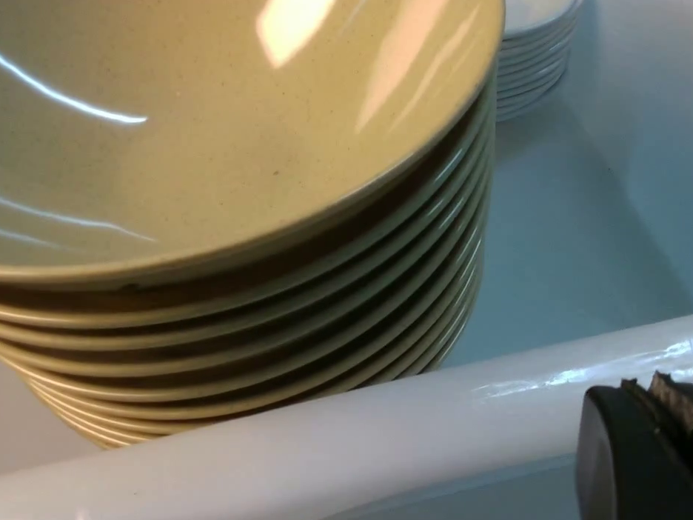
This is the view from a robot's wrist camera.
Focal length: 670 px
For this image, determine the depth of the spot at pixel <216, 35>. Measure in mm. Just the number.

306

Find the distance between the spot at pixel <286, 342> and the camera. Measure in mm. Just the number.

186

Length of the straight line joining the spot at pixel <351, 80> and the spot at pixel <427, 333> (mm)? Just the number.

120

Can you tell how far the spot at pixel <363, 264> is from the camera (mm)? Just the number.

180

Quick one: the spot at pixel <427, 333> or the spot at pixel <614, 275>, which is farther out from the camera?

spot at pixel <614, 275>

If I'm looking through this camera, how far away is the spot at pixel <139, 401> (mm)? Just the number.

200

